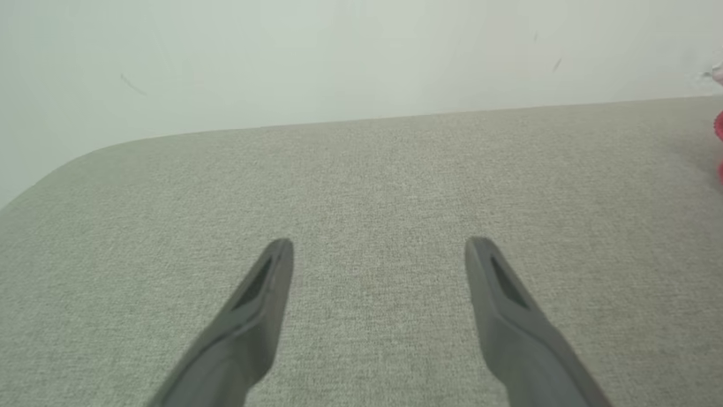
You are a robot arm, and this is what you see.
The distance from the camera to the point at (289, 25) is 582 millimetres.
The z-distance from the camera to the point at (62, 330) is 234 millimetres.
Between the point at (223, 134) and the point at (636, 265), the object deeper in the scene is the point at (223, 134).
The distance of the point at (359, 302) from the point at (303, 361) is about 42 millimetres.
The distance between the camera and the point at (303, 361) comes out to 199 millimetres.
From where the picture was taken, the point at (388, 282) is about 230 millimetres away.
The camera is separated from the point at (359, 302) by 222 millimetres.
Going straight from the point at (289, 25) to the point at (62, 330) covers 466 millimetres.
